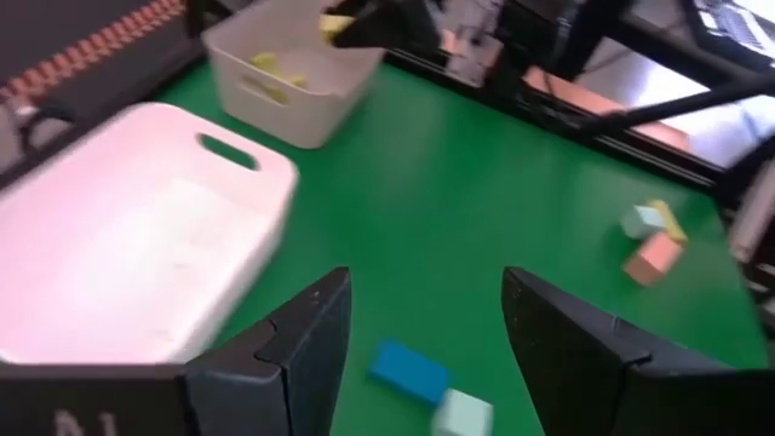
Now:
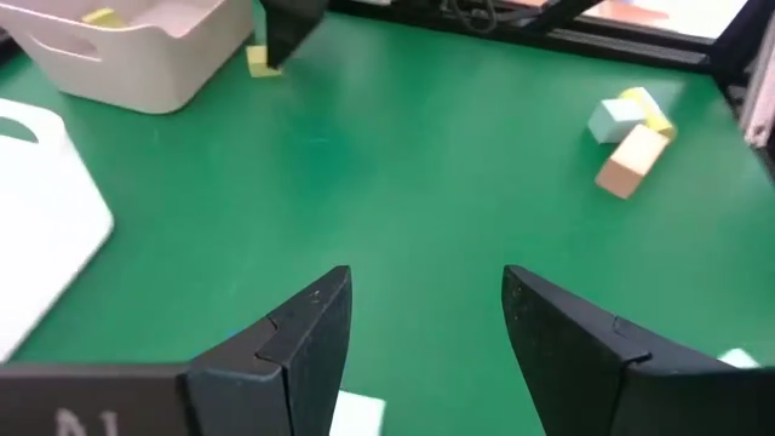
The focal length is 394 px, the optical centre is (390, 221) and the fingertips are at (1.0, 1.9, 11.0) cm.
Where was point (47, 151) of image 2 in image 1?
[261, 179]
